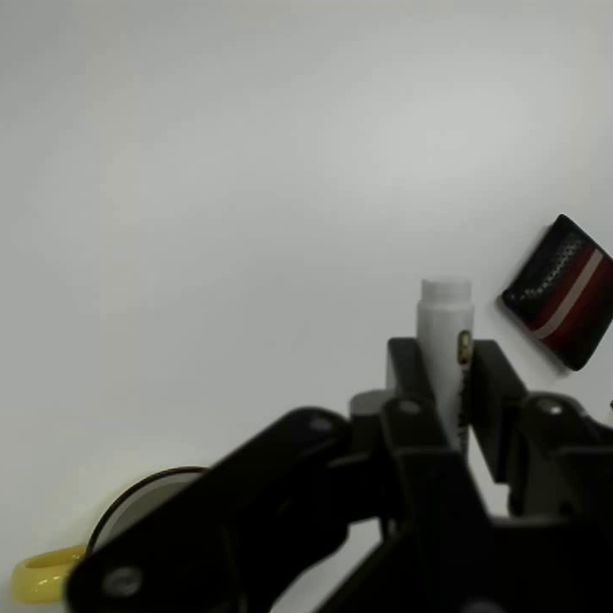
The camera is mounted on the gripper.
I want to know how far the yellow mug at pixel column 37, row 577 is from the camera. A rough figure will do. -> 29 centimetres
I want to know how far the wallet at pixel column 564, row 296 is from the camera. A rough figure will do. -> 51 centimetres
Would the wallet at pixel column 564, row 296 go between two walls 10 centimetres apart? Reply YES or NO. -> YES
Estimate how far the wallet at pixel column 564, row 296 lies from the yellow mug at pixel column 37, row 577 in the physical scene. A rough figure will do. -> 41 centimetres
